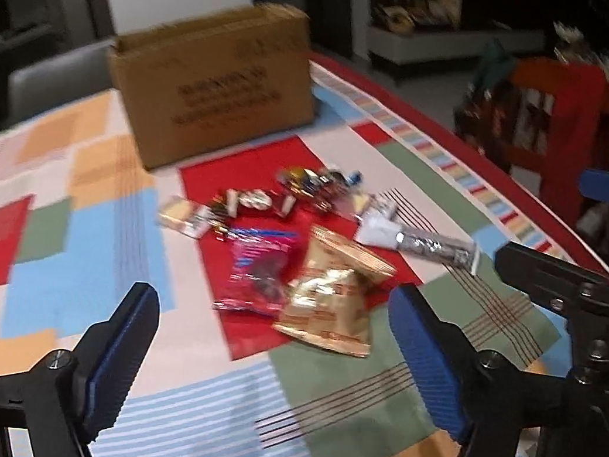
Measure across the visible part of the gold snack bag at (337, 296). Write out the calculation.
Actual span ≈ 7.6 cm
Edges: (318, 346), (358, 244)
Span in the image = sqrt((358 - 318)^2 + (346 - 244)^2) = 110 px
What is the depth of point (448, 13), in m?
2.220
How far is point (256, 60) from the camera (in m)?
0.394
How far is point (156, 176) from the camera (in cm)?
42.2
